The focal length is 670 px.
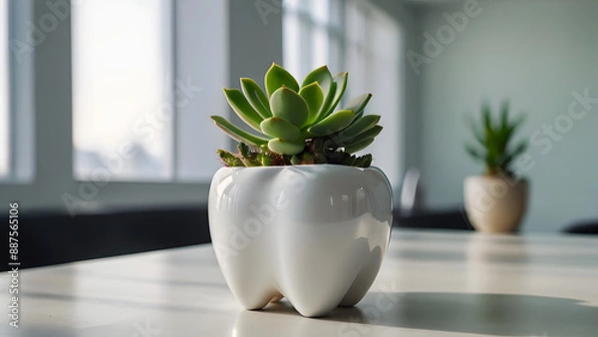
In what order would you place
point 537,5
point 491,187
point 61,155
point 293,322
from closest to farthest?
point 293,322
point 491,187
point 61,155
point 537,5

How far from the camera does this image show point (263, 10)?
4.83m

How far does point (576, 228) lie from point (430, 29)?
20.9 ft

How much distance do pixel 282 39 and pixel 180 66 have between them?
0.98 m

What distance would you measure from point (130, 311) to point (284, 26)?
500 cm

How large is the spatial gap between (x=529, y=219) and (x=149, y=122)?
5.82 meters

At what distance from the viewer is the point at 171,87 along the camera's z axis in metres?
4.27

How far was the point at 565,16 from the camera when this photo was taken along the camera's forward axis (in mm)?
8148

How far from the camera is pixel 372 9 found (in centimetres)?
773

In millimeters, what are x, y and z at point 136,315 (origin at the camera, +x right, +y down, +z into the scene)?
(-140, 127, 576)

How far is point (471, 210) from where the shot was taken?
179 cm

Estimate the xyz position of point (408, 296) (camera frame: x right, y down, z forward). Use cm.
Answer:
(11, 13, 69)

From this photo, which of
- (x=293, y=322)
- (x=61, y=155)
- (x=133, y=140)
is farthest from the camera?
(x=133, y=140)

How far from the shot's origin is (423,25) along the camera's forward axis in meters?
8.84

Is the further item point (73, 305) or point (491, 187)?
point (491, 187)

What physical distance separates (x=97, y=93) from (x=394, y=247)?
104 inches

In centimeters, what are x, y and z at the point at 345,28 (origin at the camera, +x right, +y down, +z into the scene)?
(49, -147, 700)

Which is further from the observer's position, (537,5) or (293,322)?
(537,5)

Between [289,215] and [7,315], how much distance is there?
262mm

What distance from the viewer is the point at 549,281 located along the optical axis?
816mm

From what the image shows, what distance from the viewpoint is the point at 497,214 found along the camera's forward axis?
68.4 inches

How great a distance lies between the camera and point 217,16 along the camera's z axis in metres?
4.46

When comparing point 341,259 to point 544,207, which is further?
point 544,207
